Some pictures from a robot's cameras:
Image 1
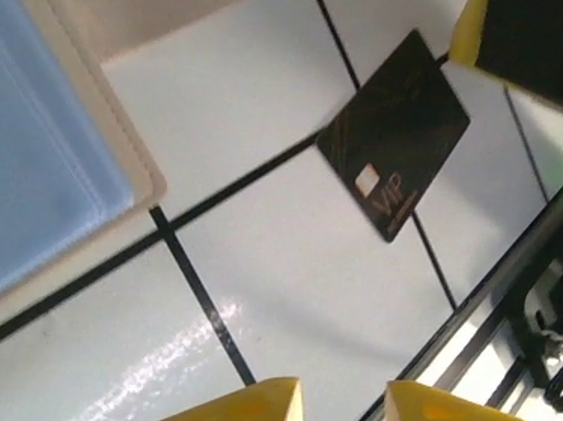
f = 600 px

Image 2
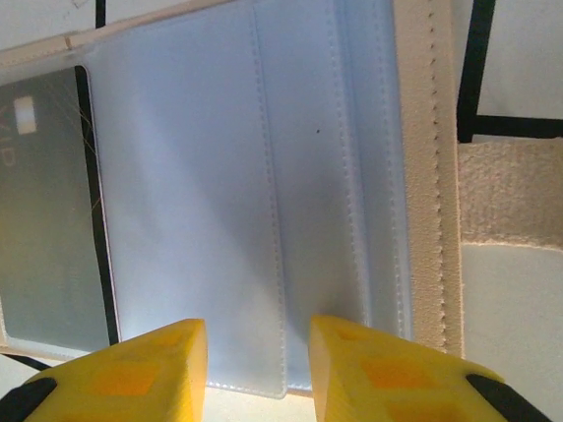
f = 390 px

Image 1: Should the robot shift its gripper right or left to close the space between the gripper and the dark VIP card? Right
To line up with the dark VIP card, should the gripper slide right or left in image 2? Left
